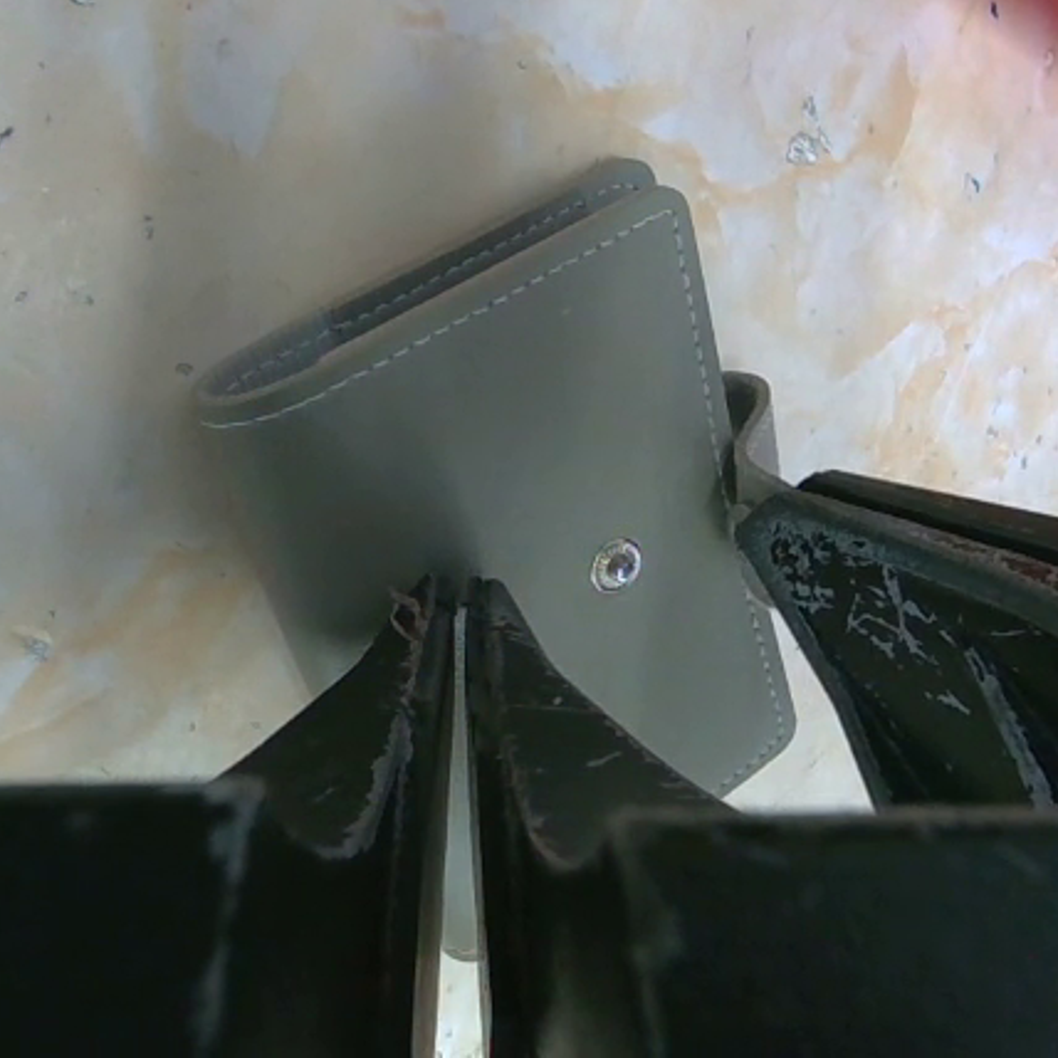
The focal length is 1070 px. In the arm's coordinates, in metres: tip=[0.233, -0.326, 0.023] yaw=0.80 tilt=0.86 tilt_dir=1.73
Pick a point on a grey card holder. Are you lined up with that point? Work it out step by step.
Grey card holder: at (468, 428)
Spot straight below the gripper: (397, 576)
Offset right in the image ≈ -0.001 m
Offset up in the image ≈ 0.025 m
Image right, in the arm's axes = (cos(yaw), sin(yaw)) = (cos(0.80), sin(0.80)) = (0.697, 0.717)
Image up, in the arm's axes = (-sin(yaw), cos(yaw)) = (-0.717, 0.697)
Move = offset right × image right + offset up × image up = -0.001 × (0.697, 0.717) + 0.025 × (-0.717, 0.697) = (-0.019, 0.017) m
Goal = tip + move = (0.233, -0.326) + (-0.019, 0.017) = (0.214, -0.309) m
Distance to move = √((-0.019)² + 0.017²) = 0.025 m
Lined up (within 0.02 m)? 0.025 ≥ 0.02, so no
